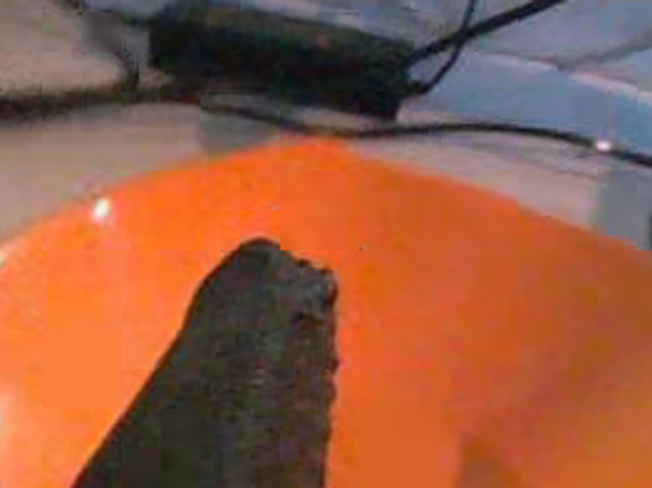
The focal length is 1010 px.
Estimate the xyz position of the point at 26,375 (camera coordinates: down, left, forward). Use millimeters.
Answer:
(28, 64, 226)

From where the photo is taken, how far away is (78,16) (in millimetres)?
564

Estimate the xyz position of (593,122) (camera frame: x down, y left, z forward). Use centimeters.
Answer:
(-6.4, -14.2, 52.4)

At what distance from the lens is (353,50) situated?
512 mm

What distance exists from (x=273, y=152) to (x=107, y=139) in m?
0.174

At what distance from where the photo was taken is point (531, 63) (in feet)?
1.731

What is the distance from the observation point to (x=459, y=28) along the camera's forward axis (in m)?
0.517

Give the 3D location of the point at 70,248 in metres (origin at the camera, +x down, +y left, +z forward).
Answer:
(0.001, 0.060, 0.246)

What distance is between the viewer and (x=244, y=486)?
0.222 feet

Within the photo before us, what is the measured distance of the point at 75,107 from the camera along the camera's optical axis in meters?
0.466

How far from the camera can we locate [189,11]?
0.531 m

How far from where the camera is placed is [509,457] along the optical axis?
0.268 meters

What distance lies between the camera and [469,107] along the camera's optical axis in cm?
53.8
